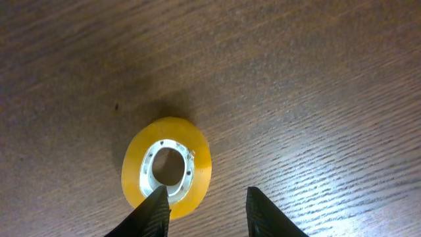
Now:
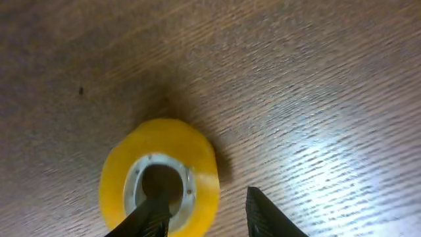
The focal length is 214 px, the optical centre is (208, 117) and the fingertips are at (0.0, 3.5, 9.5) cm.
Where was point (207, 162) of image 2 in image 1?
[205, 151]
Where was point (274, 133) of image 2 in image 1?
[256, 145]
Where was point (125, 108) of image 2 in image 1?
[147, 121]
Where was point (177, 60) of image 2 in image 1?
[188, 89]
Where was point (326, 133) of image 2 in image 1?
[294, 146]
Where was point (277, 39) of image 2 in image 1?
[258, 77]
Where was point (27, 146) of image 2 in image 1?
[71, 146]
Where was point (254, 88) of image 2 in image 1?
[241, 111]
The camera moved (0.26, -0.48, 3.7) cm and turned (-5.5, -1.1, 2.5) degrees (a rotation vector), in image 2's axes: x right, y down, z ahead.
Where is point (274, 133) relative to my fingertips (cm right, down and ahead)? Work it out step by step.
Same point in image 1: (256, 145)
Lens distortion: small
Without the rotation = (256, 145) rotated by (5.5, 1.1, -2.5) degrees = (261, 122)
Parallax in x = 261 - 274 = -13 px
Pixels from centre = 261 - 208 = 53 px
Depth = (focal length · move right - pixels from centre · move ahead) / parallax = (214 · 0.26 - 53 · 3.7) / (-13) = (55.64 - 196.1) / (-13) = -140.46 / (-13) = 10.8 cm
Right of the camera = (x - centre x) · depth / focal length = (274 - 208) · 10.8 / 214 = 3.3 cm
Down from the camera = (y - centre y) · depth / focal length = (133 - 117) · 10.8 / 214 = 0.8 cm
From the fingertips = (right, down, depth) - fingertips = (3.3, 0.8, 10.8) - (0.0, 3.5, 9.5) = (3.3, -2.7, 1.3) cm
Between the fingers? no
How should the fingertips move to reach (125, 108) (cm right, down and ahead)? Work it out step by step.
Same point in image 1: (147, 121)
Lens distortion: small
Without the rotation = (147, 121) rotated by (5.5, 1.1, -2.5) degrees = (151, 103)
Parallax in x = 151 - 125 = 26 px
Pixels from centre = 151 - 208 = -57 px
Depth = (focal length · move right - pixels from centre · move ahead) / parallax = (214 · 0.26 - (-57) · 3.7) / 26 = (55.64 - (-210.9)) / 26 = 266.54 / 26 = 10.3 cm
Right of the camera = (x - centre x) · depth / focal length = (125 - 208) · 10.3 / 214 = -4.0 cm
Down from the camera = (y - centre y) · depth / focal length = (108 - 117) · 10.3 / 214 = -0.4 cm
From the fingertips = (right, down, depth) - fingertips = (-4.0, -0.4, 10.3) - (0.0, 3.5, 9.5) = (-4.0, -3.9, 0.8) cm
Between the fingers? no
